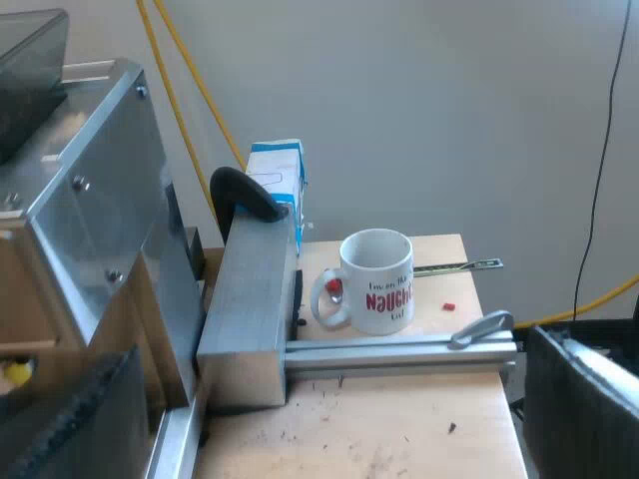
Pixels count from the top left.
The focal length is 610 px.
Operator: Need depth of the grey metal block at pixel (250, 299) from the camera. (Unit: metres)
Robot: 0.635 metres, roughly.
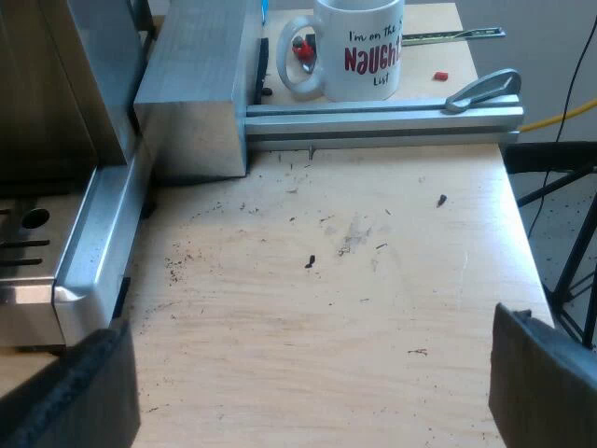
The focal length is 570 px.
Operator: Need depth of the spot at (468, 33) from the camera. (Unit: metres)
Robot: 0.623 metres, roughly.
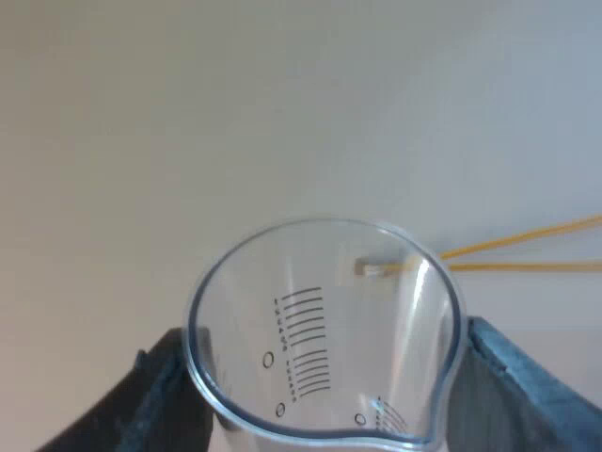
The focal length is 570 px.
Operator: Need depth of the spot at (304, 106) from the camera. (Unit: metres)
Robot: 1.011 metres, roughly.
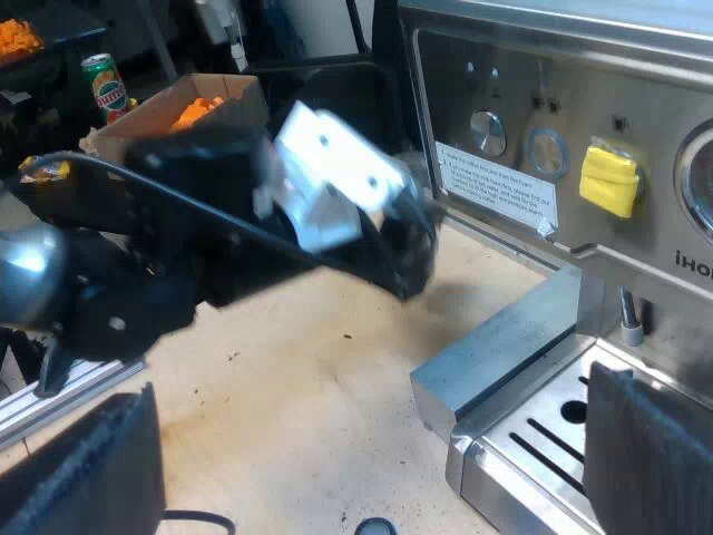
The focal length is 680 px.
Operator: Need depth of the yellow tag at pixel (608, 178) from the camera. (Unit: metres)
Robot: 0.226 metres, roughly.
